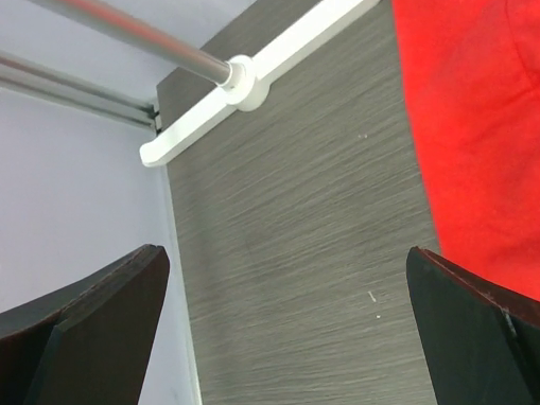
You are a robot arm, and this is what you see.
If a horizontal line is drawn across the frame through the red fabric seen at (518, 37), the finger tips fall below it.
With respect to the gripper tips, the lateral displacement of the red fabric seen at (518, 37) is 16.5 cm right.
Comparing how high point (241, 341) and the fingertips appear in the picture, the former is lower.
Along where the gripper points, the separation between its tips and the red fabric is 20.0 cm.
